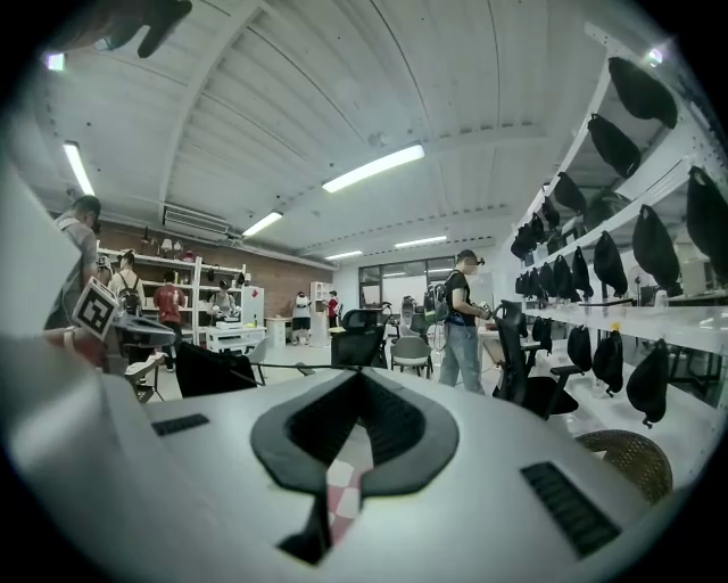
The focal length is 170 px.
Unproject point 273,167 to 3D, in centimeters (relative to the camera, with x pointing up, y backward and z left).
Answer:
(154.4, -186.0, 118.2)

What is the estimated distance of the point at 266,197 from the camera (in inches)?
98.02

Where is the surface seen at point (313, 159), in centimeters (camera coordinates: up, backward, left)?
(155.8, -182.4, 61.9)

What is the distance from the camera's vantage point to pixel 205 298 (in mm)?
2766

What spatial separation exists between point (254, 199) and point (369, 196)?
6.545 feet

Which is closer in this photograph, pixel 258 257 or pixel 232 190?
pixel 232 190

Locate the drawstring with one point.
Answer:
(298, 368)

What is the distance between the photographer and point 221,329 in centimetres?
194.7

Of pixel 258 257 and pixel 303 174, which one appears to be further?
pixel 258 257

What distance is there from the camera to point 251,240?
3987mm

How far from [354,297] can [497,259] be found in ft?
14.17

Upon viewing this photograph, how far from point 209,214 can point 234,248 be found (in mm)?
1159

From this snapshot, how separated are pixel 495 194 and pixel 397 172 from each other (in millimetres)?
1796

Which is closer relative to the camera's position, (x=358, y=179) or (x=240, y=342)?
(x=358, y=179)

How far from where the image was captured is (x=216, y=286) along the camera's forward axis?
2.97 metres

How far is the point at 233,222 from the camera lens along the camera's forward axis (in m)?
3.16

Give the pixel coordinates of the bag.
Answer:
[217, 370]

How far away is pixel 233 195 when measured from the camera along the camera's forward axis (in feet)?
7.44

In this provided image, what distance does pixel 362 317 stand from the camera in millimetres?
1172
